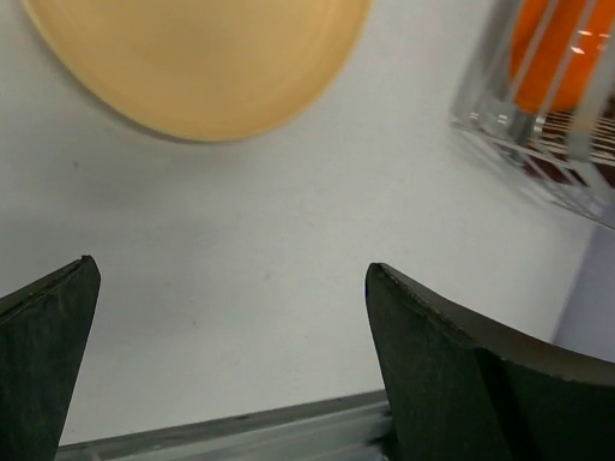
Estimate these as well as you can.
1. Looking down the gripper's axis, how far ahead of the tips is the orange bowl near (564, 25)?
The orange bowl near (564, 25) lies ahead of the gripper tips, along the gripper axis, by 9 inches.
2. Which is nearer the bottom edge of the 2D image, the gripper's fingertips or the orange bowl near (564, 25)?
The gripper's fingertips are nearer the bottom of the 2D image than the orange bowl near (564, 25).
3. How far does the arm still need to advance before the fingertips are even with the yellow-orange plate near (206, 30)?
The forward offset of the yellow-orange plate near (206, 30) from the gripper's fingertips along the approach axis is 6 inches.
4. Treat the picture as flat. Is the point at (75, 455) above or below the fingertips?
In the picture, the point at (75, 455) is below the fingertips.
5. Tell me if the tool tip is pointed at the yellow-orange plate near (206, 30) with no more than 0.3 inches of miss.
no
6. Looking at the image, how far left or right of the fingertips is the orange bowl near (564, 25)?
Centering the tool tip on the orange bowl near (564, 25) calls for a sideways translation of 9 inches to the right.
